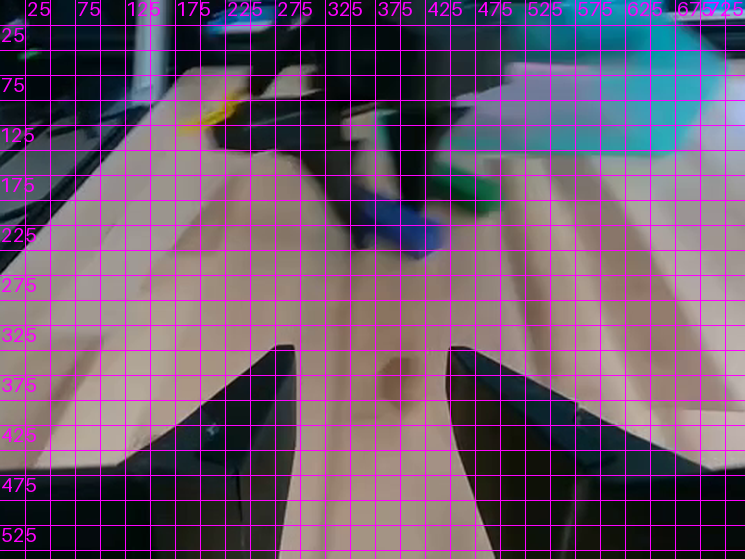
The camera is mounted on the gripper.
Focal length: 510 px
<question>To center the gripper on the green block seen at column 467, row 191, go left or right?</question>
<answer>Right</answer>
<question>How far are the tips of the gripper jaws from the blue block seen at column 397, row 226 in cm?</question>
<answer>20.9 cm</answer>
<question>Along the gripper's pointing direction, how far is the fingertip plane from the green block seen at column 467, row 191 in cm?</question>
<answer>24.2 cm</answer>
